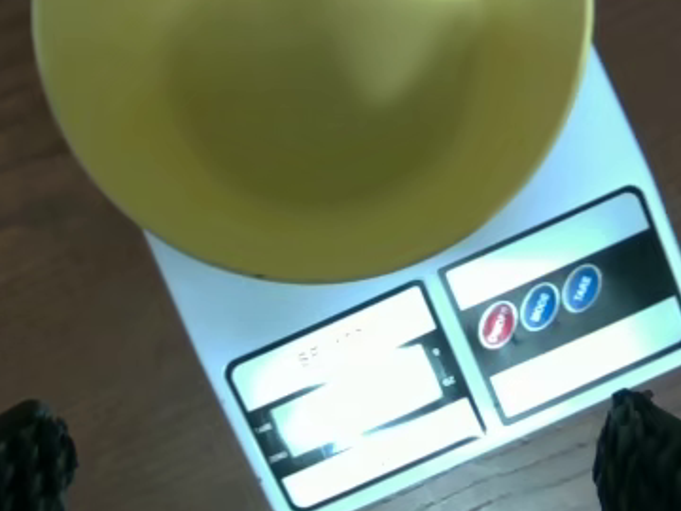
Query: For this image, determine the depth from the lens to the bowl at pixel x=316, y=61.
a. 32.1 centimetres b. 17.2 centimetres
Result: b.
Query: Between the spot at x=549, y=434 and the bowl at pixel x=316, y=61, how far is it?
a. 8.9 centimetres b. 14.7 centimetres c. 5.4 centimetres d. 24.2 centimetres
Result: b.
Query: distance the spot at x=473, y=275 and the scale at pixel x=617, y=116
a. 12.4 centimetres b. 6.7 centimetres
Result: b.
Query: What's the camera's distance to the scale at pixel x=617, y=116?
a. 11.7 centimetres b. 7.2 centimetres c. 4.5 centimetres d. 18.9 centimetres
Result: d.
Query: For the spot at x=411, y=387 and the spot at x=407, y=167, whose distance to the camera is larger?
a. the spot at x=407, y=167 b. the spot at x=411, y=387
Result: b.
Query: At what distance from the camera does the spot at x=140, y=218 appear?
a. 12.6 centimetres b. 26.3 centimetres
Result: a.
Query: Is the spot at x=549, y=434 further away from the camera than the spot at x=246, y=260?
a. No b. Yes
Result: b.
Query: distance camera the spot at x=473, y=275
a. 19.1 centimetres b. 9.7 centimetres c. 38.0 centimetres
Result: a.
